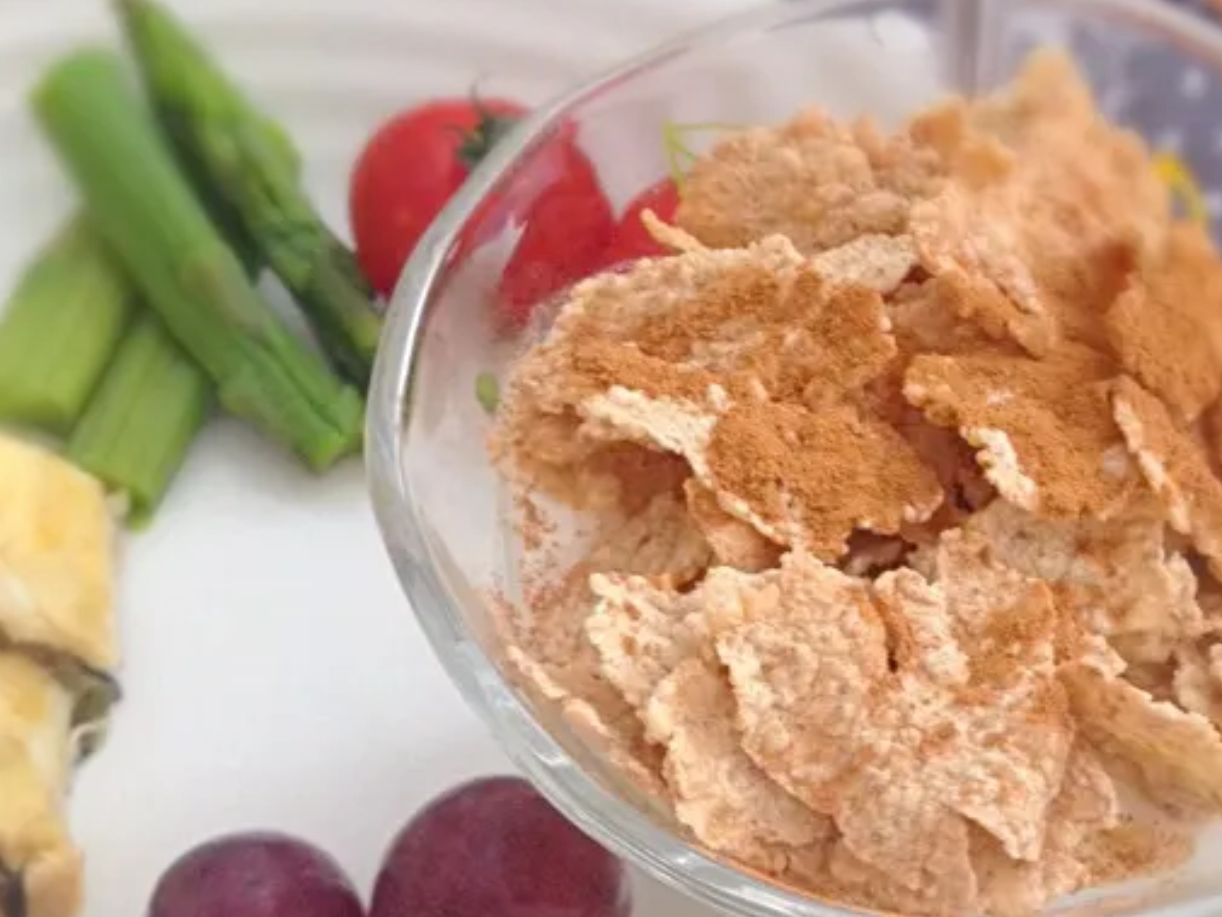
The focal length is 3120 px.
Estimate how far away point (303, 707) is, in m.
0.308
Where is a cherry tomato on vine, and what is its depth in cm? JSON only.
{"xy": [417, 177], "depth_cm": 32.0}
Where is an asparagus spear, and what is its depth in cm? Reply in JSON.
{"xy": [189, 260], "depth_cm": 32.1}
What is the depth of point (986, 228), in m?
0.286
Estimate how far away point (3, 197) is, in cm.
33.2
